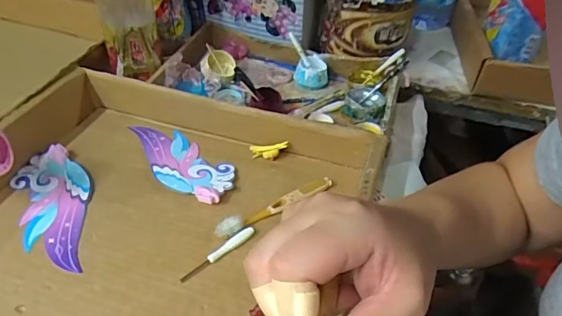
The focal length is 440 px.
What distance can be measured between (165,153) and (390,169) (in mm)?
259

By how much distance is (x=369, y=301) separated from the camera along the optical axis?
18.7cm

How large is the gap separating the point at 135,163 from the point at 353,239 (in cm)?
36.3

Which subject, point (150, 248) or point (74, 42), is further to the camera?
point (74, 42)

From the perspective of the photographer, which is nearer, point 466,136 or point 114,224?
point 114,224

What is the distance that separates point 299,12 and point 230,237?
34.3cm

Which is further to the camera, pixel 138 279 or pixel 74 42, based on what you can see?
pixel 74 42

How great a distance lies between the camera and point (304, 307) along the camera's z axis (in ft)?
0.56

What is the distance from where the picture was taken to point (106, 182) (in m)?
0.47

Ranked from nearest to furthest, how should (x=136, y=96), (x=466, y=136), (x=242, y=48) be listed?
(x=136, y=96)
(x=242, y=48)
(x=466, y=136)

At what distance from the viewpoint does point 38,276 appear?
369 mm

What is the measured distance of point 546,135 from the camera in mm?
313

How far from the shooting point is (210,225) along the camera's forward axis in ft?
1.38

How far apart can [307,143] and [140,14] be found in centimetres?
28.4

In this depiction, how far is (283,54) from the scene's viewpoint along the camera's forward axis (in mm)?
662

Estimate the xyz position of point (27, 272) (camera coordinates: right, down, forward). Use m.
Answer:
(-0.222, 0.100, 0.373)

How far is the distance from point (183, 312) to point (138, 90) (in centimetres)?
28.6

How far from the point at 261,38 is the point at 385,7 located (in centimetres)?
17.5

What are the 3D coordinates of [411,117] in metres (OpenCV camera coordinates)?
(0.172, -0.051, 0.585)

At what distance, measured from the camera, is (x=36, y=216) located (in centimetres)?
41.9

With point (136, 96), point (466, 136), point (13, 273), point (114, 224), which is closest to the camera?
point (13, 273)

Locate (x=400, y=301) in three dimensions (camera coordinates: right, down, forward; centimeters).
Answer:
(5.1, 6.2, 18.4)

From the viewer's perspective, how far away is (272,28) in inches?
24.87
